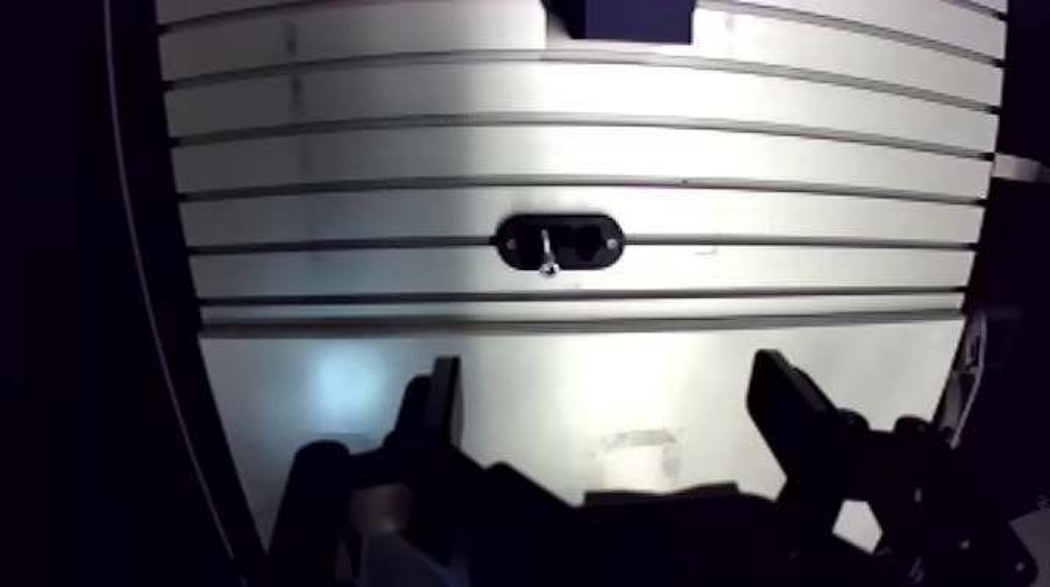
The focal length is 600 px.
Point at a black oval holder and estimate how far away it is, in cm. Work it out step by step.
Pixel: (560, 242)
Edges: (491, 243), (625, 243)
Size in the image = 625 - 491 = 134 px
True size ~ 10.9 cm
Distance from the camera = focal length * true size / size in the image = 600 * 10.9 / 134 = 48.8 cm
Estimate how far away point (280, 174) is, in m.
0.462
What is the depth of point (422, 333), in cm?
51.4
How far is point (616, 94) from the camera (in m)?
0.443
